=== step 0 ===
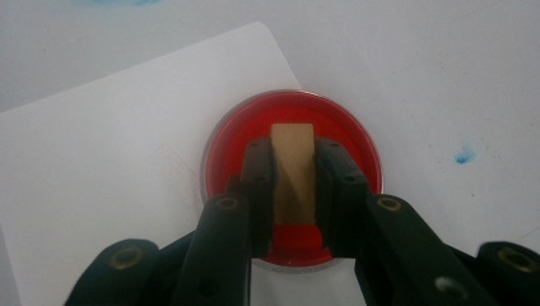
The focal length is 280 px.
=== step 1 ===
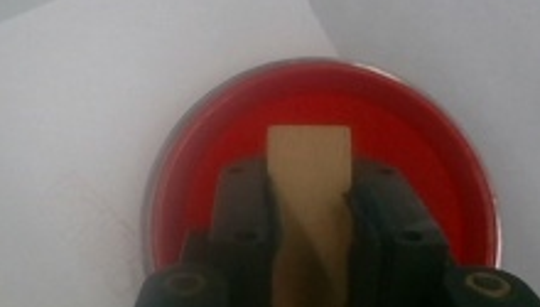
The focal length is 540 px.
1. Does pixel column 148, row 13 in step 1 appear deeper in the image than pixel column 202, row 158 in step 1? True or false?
true
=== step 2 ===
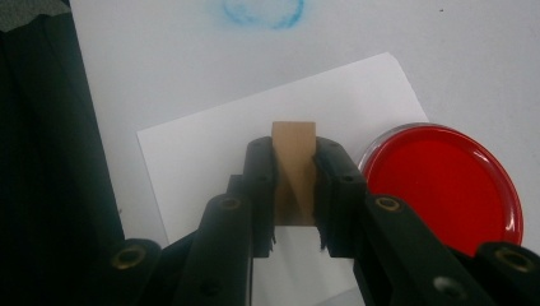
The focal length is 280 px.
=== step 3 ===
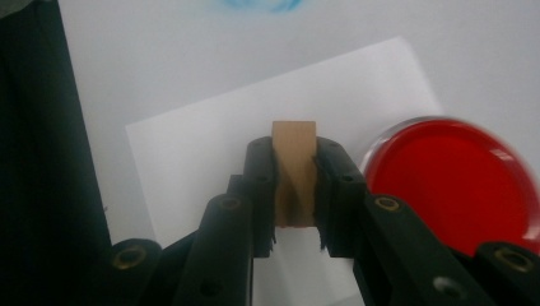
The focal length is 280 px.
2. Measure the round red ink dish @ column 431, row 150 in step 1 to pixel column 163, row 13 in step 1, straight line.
Looks like 7.7 centimeters.
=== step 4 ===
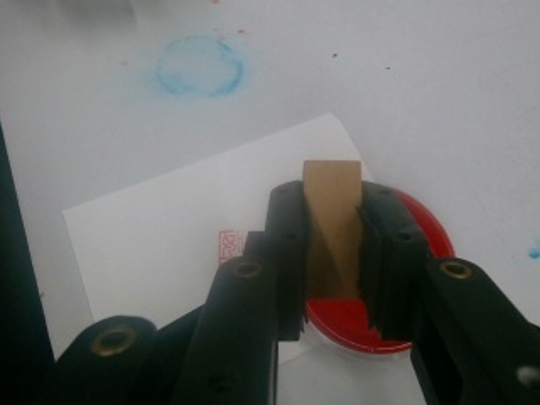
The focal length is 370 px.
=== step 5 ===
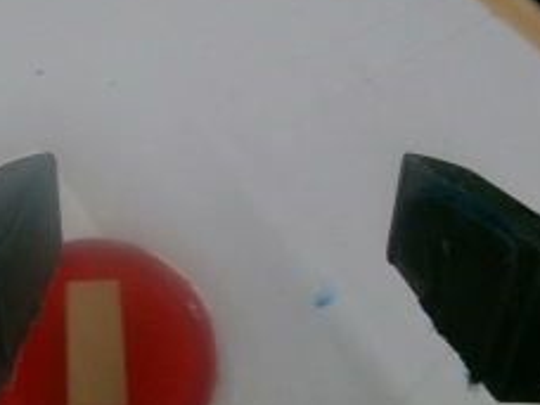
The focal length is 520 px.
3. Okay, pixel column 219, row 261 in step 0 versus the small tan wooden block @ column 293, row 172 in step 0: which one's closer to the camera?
It looks like pixel column 219, row 261 in step 0 is nearer.
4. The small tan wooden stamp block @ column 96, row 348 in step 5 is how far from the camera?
Depth: 13.4 centimeters.
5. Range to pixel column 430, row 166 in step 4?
I'd estimate 19.4 centimeters.
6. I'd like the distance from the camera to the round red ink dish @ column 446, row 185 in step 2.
It's about 12.9 centimeters away.
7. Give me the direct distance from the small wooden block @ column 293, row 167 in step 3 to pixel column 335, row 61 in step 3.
Approximately 7.2 centimeters.
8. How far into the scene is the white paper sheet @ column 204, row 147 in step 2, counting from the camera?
Depth: 13.6 centimeters.
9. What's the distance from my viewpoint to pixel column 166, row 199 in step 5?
The camera is 20.9 centimeters from pixel column 166, row 199 in step 5.
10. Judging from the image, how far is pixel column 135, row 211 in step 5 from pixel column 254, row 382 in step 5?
7.7 centimeters or so.
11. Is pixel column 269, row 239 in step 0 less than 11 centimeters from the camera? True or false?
true
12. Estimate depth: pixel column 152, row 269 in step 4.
17.0 centimeters.
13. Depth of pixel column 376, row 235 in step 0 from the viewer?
Its depth is about 6.4 centimeters.
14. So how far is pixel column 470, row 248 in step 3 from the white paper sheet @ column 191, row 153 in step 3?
I get 12.4 centimeters.
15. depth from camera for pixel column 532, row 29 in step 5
Roughly 40.9 centimeters.
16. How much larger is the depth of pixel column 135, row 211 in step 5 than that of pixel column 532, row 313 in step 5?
Roughly 12.4 centimeters.
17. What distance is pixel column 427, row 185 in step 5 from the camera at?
9.6 centimeters or so.
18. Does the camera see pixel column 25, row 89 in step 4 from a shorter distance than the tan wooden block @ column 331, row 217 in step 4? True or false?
false
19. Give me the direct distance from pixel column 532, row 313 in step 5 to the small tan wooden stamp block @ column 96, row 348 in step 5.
approx 10.2 centimeters
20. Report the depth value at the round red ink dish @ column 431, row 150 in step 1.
Maybe 12.2 centimeters.
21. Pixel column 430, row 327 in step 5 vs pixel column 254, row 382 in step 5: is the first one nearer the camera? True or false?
false
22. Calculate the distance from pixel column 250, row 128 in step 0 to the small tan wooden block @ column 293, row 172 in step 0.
My estimate is 3.7 centimeters.
